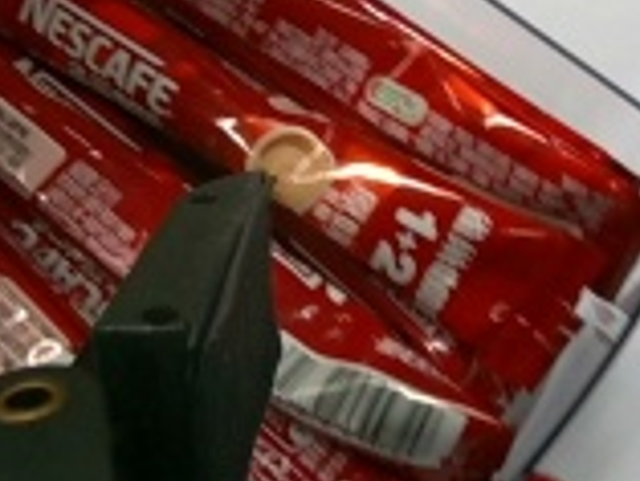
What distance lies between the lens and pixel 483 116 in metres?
0.152

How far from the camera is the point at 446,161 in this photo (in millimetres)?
156

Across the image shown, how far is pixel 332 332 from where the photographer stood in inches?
5.48

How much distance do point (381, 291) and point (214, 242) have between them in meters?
0.068

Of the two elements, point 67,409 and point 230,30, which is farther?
point 230,30

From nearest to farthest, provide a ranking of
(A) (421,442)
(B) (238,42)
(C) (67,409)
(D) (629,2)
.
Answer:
1. (C) (67,409)
2. (A) (421,442)
3. (B) (238,42)
4. (D) (629,2)

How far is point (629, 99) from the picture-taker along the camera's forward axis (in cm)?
22.9

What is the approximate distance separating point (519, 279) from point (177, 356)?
8.3 cm

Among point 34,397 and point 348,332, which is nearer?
point 34,397

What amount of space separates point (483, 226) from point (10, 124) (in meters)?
0.078

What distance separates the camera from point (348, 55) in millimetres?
163

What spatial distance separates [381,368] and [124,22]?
0.254 ft

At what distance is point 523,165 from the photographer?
14.8cm

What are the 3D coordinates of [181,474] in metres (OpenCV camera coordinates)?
(-0.011, 0.019, 0.073)

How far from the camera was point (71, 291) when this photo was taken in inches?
5.42

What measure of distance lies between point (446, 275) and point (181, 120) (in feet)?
0.172

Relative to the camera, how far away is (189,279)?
79mm

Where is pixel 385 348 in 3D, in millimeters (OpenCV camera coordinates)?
(10, 16, 136)

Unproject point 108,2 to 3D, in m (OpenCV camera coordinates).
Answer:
(-0.038, -0.043, 0.162)

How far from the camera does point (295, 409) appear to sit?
0.133 m

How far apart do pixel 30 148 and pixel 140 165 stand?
1.7 cm

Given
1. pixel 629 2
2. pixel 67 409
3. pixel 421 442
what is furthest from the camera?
pixel 629 2

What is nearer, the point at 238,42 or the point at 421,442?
the point at 421,442
